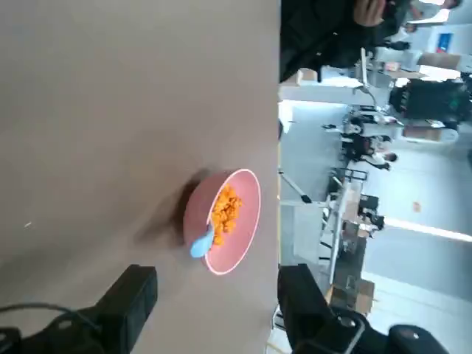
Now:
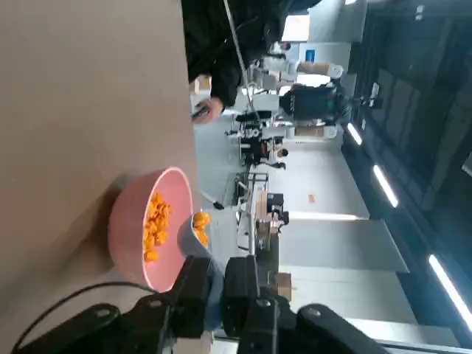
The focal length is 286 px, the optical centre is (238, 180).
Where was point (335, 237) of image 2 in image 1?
[438, 254]
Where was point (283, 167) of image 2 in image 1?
[386, 168]
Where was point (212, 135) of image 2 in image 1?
[311, 126]
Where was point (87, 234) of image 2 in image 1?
[168, 214]
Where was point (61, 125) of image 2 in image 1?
[158, 129]
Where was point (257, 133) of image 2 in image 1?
[358, 129]
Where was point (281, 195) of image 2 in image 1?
[376, 198]
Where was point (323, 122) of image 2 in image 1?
[441, 124]
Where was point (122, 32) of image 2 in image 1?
[217, 47]
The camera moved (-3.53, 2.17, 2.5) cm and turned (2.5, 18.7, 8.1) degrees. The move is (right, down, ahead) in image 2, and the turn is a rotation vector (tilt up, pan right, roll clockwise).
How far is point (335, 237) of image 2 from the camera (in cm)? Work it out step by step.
Same point in image 1: (438, 254)
Lens distortion: small
Corrected for the turn = (438, 254) rotated by (-2.5, -18.7, -8.1) degrees = (330, 236)
Shift in x = 330 - 335 = -5 px, too small to triangulate
Estimated depth ≈ 571.2 cm
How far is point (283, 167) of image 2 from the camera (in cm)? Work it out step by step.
Same point in image 1: (386, 168)
Lens distortion: small
Corrected for the turn = (386, 168) rotated by (-2.5, -18.7, -8.1) degrees = (280, 169)
Shift in x = 280 - 283 = -3 px, too small to triangulate
Estimated depth ≈ 679.0 cm
